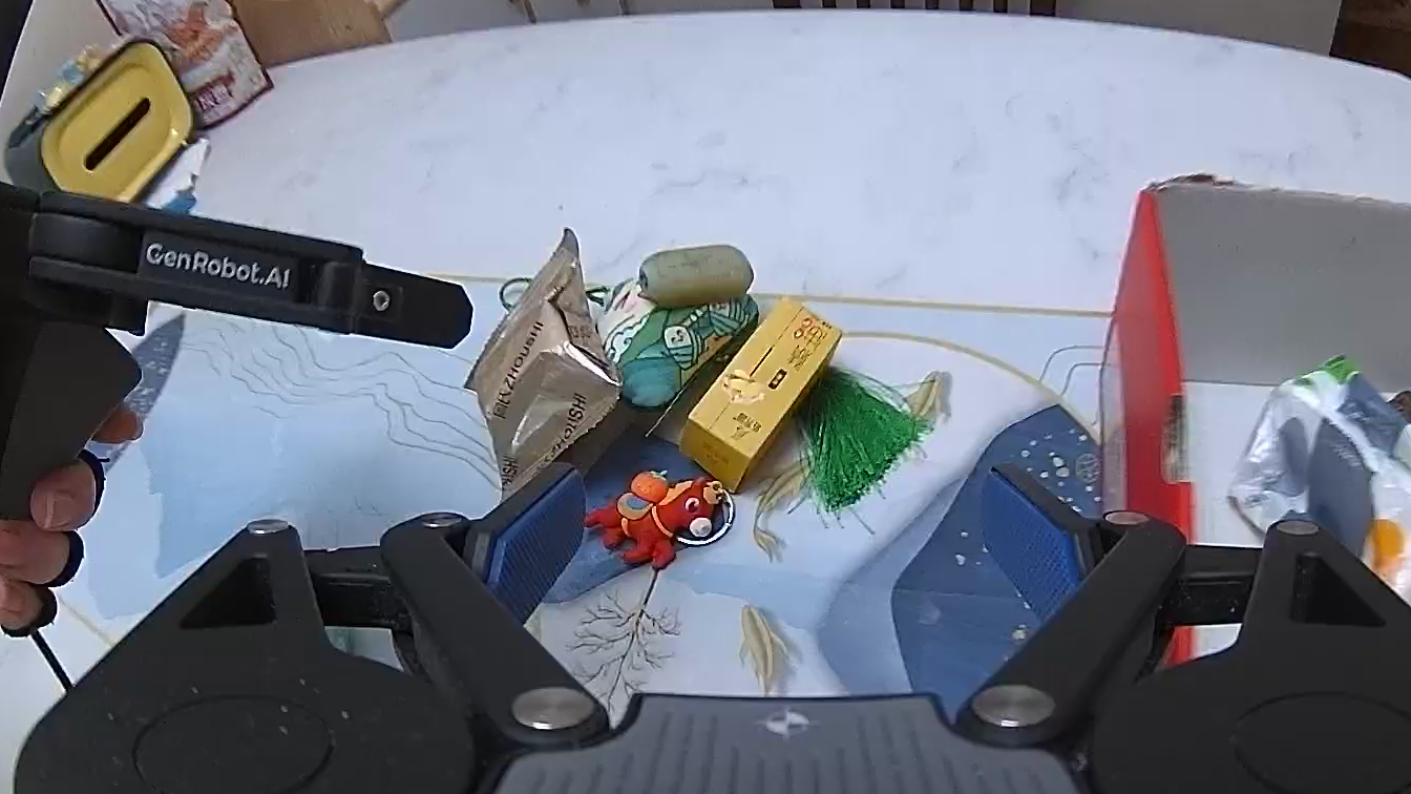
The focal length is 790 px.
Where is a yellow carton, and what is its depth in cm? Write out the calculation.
Pixel: (761, 393)
Edges: (702, 468), (813, 313)
Size in pixels = sqrt((813 - 702)^2 + (468 - 313)^2) = 191 px
True size: about 7.8 cm
Depth = focal length * true size / size in pixels = 790 * 7.8 / 191 = 32.3 cm
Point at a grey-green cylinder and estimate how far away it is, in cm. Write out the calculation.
Pixel: (693, 272)
Edges: (638, 280), (753, 272)
Size in pixels = sqrt((753 - 638)^2 + (280 - 272)^2) = 115 px
True size: about 5.2 cm
Depth = focal length * true size / size in pixels = 790 * 5.2 / 115 = 35.7 cm
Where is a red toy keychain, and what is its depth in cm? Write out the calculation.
Pixel: (667, 514)
Edges: (631, 478), (687, 545)
Size in pixels = sqrt((687 - 631)^2 + (545 - 478)^2) = 87 px
True size: about 3.6 cm
Depth = focal length * true size / size in pixels = 790 * 3.6 / 87 = 32.7 cm
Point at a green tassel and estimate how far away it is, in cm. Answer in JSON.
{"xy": [861, 430], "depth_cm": 32.7}
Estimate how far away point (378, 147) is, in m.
0.56
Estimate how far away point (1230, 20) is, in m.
1.12
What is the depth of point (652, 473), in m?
0.31
